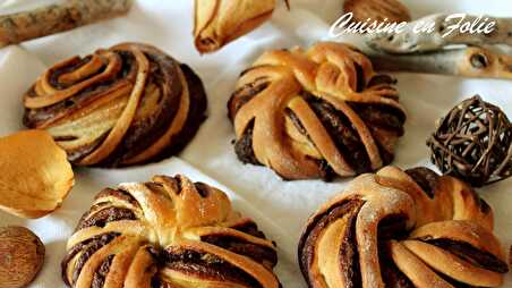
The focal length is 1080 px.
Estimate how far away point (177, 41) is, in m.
0.635
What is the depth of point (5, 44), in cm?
60.6
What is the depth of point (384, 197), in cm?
47.6
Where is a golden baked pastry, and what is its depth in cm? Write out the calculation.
Pixel: (169, 267)
Edge pixels: (69, 253), (278, 280)
Span in pixels = √((278 − 69)² + (280 − 253)²) = 211 px
Real span ≈ 9.2 cm
Distance = focal length × real span ÷ span in pixels = 1080 × 9.2 ÷ 211 = 47.1 cm
